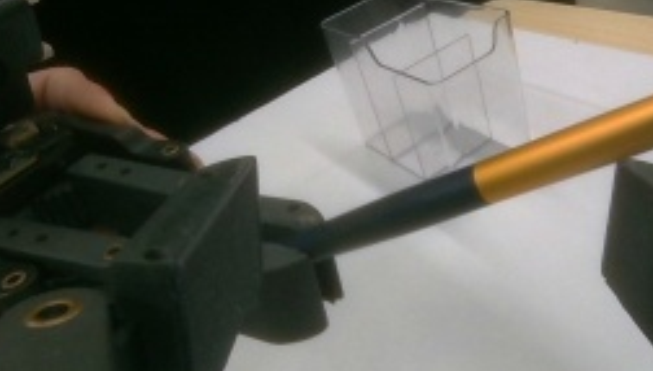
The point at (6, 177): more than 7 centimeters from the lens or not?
yes
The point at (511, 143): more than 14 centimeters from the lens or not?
yes
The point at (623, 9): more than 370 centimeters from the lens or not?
no
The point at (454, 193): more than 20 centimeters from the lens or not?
no
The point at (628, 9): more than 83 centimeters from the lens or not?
yes
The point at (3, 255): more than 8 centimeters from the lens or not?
yes
